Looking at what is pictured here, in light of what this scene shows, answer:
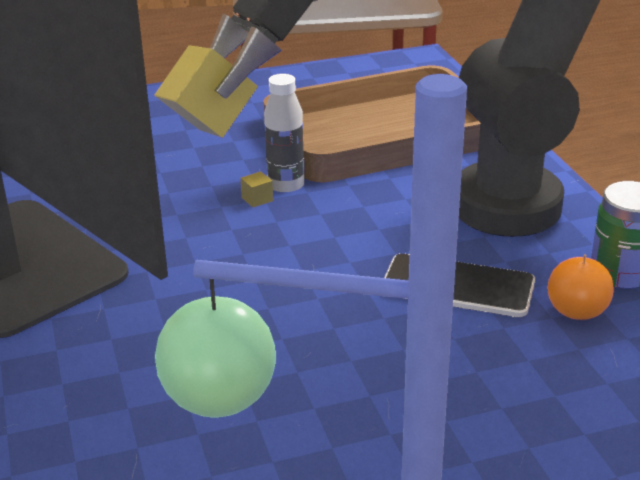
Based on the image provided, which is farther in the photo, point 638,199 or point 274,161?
point 274,161

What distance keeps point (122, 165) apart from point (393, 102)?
673 mm

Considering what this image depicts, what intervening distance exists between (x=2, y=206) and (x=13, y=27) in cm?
22.5

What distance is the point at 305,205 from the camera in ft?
4.078

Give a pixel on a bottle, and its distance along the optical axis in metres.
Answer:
(284, 135), 1.229 metres

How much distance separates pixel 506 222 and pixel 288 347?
0.995 feet

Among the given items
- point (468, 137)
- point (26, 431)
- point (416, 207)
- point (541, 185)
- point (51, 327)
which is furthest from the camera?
point (468, 137)

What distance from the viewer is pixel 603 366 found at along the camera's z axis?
3.240ft

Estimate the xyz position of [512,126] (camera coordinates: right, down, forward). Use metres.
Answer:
(0.201, -0.119, 1.106)

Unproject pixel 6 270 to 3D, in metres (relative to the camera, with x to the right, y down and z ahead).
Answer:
(-0.327, 0.032, 1.104)

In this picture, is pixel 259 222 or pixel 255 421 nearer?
pixel 255 421

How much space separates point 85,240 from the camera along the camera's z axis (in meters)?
1.167

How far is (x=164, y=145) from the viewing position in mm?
1377

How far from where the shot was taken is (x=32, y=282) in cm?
110.0

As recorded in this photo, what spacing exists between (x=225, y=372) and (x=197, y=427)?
385 millimetres

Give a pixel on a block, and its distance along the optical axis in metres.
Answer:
[256,189], 1.230 metres

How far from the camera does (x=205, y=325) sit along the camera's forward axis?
1.846ft

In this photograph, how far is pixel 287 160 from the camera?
1.247 m

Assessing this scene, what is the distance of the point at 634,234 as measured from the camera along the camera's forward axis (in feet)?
3.439
